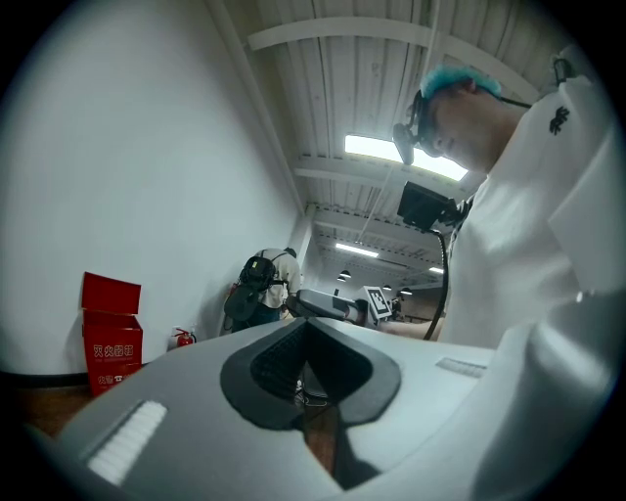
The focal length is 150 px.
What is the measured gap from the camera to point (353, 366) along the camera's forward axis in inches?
2.43

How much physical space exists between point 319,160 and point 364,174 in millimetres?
562

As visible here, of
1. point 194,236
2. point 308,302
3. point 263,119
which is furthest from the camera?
point 263,119

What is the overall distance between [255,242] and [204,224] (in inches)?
23.21

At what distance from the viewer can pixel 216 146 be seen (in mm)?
719

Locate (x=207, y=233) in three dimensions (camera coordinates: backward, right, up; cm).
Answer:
(-83.8, -68.2, 10.1)

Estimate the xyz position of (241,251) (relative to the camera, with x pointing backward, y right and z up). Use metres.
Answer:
(-1.188, -0.615, -0.026)

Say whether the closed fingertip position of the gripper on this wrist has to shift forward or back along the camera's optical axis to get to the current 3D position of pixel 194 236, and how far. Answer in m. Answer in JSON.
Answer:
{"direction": "forward", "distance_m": 0.635}

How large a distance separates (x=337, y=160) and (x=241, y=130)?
1.114 m

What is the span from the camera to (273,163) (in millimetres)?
1375

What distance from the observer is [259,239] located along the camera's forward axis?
1.421 metres

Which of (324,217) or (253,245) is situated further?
(324,217)

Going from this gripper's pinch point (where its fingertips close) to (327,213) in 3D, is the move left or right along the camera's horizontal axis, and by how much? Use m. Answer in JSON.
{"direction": "right", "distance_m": 0.246}

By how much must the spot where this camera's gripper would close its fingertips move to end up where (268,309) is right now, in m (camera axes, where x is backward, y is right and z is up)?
(-0.759, -0.289, -0.330)

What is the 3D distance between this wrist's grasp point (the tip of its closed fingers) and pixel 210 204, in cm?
102.8

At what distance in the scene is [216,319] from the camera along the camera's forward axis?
973mm

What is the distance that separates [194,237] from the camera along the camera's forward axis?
74.5cm

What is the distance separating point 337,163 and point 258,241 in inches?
49.10

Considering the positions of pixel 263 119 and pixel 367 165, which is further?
pixel 367 165

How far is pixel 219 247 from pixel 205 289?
311 millimetres

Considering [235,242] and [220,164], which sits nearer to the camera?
[220,164]

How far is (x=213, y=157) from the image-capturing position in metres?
0.728

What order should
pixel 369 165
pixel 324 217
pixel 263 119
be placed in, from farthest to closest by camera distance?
pixel 324 217 > pixel 369 165 > pixel 263 119

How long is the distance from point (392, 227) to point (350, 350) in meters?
2.799

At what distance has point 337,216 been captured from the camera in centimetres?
259.3

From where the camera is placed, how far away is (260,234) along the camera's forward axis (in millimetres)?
1427

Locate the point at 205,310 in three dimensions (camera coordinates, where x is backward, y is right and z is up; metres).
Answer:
(-0.873, -0.764, -0.442)
